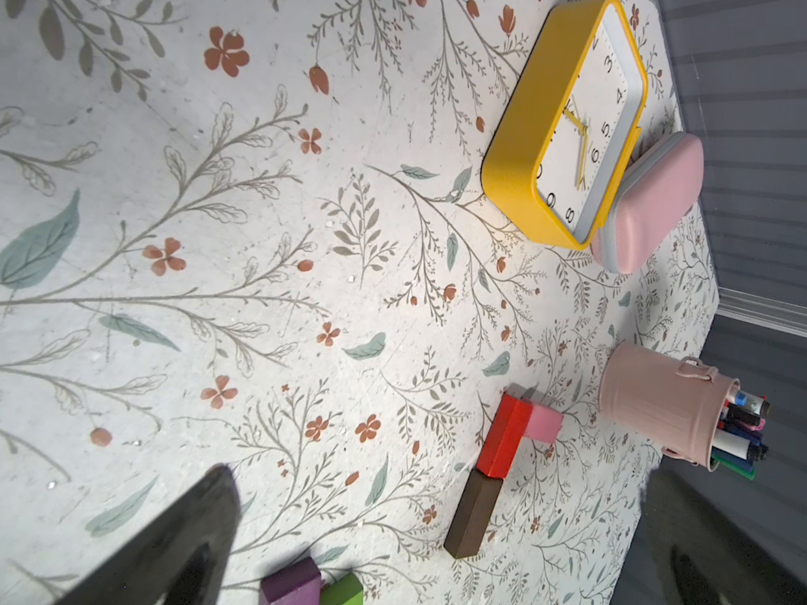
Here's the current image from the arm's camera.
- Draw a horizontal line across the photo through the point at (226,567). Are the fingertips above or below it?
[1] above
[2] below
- 1
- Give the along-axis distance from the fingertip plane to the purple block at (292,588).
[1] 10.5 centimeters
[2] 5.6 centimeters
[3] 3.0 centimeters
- 2
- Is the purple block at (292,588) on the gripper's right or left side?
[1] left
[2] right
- 1
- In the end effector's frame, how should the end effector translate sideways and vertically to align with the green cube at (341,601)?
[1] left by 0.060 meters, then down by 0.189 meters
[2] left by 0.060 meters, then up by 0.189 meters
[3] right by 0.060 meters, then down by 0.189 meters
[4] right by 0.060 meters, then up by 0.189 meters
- 1
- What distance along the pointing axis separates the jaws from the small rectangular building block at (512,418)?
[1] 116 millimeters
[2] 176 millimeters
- 2
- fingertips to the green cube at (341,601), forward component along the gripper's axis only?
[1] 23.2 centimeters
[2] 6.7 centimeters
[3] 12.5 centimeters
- 2
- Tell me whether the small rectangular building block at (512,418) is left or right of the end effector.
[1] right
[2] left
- 1
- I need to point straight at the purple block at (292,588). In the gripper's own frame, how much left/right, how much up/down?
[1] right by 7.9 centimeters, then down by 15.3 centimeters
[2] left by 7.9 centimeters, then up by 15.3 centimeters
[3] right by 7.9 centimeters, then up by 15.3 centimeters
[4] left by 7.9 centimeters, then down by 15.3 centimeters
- 4
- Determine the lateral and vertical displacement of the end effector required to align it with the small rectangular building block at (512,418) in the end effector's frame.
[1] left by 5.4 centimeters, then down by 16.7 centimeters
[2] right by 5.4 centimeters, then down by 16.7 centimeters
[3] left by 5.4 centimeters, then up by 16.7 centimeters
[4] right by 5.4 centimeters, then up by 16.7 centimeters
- 2
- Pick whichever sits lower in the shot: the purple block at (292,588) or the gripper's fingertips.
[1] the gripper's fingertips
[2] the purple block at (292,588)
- 2
